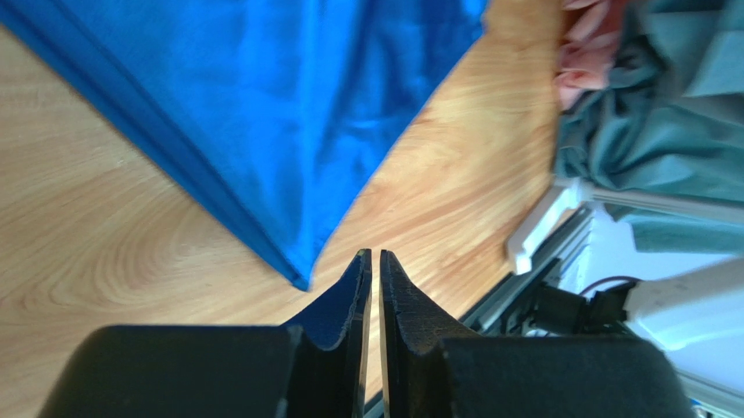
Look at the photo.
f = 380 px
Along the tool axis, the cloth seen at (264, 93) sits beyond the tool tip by 2.7 inches.
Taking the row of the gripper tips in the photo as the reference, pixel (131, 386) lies below it.
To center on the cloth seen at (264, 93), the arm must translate left.
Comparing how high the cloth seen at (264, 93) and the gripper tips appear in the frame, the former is higher.
